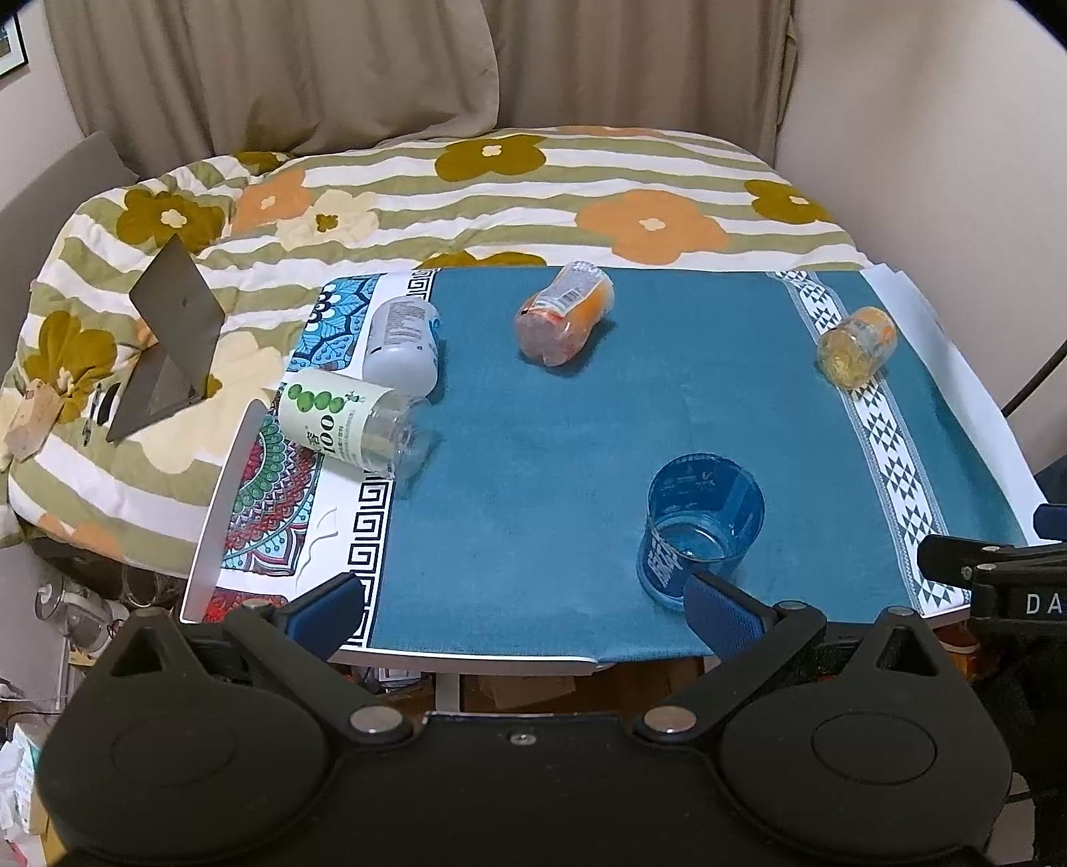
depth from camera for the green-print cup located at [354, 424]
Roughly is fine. about 32 cm
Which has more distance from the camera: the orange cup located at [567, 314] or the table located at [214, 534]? the orange cup
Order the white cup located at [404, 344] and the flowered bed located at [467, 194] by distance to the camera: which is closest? the white cup
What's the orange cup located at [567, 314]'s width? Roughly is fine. about 5 cm
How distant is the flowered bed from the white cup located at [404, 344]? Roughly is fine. about 76 cm
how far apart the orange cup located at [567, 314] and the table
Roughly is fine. about 31 cm
